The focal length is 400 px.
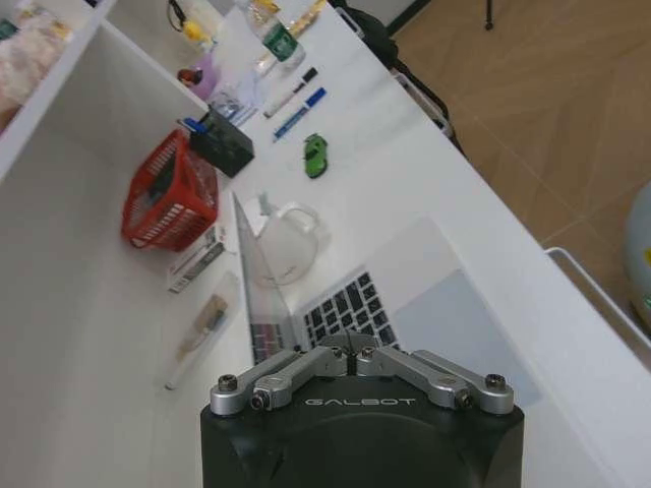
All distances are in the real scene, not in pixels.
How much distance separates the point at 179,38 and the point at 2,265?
1298mm

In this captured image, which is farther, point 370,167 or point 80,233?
point 80,233

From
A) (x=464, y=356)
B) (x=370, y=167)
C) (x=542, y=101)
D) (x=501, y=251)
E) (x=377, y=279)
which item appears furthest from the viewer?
(x=542, y=101)

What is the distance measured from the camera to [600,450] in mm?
269

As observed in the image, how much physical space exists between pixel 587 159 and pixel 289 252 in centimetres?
120.3

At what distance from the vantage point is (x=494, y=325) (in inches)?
13.54

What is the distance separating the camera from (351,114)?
0.66 metres

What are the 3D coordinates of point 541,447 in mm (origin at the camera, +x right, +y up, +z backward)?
(153, -142, -283)

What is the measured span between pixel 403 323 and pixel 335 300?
10.6cm

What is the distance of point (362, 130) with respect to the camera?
2.028 ft

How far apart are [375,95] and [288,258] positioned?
0.32m

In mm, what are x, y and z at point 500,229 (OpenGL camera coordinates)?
(171, 20, -393)

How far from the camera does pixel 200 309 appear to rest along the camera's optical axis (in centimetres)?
67.6

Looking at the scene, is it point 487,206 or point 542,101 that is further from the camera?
point 542,101

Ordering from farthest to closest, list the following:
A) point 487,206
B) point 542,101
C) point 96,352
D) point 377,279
point 542,101
point 96,352
point 377,279
point 487,206

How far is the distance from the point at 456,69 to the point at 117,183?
1.64m

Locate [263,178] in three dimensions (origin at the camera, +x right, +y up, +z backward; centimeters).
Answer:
(-11.9, 13.3, -75.2)

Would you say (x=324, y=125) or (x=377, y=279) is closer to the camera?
(x=377, y=279)

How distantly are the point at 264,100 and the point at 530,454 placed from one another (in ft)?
2.84

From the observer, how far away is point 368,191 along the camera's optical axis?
543 mm

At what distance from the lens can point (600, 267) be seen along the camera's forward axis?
1035 millimetres

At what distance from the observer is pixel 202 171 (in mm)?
828

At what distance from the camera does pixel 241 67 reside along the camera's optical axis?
1.17 m
